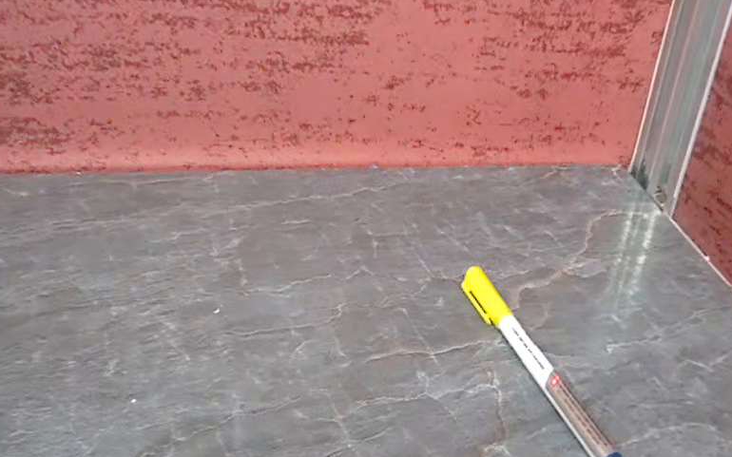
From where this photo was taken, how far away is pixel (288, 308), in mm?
It's 344 mm away.
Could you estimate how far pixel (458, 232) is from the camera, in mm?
Its depth is about 405 mm.
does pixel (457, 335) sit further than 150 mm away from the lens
yes
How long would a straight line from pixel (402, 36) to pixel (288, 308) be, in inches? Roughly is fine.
Somewhere around 9 in.
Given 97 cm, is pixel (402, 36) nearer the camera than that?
yes
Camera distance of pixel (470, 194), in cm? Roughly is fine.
Depth: 45 cm.
